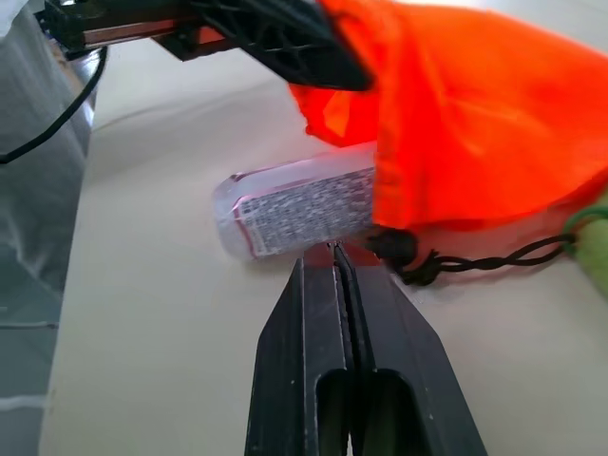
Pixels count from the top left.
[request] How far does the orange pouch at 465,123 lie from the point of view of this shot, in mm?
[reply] about 145 mm
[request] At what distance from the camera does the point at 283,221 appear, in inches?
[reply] about 6.4 in
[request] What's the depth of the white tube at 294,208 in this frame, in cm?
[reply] about 16.2 cm
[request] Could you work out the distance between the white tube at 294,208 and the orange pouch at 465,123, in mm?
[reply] about 76 mm
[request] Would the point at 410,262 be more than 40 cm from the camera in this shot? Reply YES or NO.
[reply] NO
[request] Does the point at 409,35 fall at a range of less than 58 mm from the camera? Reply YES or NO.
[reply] NO
